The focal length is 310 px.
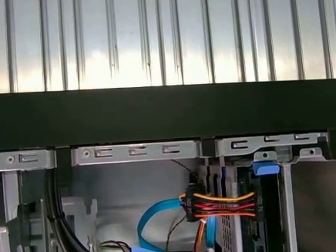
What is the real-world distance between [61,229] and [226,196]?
0.13m

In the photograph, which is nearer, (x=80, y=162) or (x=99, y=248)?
(x=80, y=162)

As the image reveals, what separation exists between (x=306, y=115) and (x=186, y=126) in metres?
0.08

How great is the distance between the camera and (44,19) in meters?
0.38

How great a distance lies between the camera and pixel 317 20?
0.42 meters

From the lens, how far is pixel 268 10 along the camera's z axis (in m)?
0.41

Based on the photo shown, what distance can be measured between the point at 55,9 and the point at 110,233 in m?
0.28

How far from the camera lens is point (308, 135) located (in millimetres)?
213

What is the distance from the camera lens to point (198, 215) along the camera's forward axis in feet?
0.70

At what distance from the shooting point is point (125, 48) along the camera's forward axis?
0.38 metres

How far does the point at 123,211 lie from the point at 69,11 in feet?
0.83

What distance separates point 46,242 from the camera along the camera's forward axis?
0.23 meters

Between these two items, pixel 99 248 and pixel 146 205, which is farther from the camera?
pixel 146 205

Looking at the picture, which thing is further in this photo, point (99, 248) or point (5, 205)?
point (99, 248)

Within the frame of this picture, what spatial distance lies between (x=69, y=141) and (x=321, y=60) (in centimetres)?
35.7

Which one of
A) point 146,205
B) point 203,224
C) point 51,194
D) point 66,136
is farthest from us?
point 146,205

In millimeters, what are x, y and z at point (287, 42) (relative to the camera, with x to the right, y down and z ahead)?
(157, -109, 408)

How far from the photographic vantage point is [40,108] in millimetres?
191

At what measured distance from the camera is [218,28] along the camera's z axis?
0.40 metres

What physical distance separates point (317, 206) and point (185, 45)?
239 mm

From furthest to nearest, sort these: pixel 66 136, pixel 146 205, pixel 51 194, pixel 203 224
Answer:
pixel 146 205 → pixel 203 224 → pixel 51 194 → pixel 66 136

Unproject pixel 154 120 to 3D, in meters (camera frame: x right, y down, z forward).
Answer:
(-0.009, -0.003, 0.198)

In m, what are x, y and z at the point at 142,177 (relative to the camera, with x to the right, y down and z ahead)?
(-0.030, 0.062, 0.363)
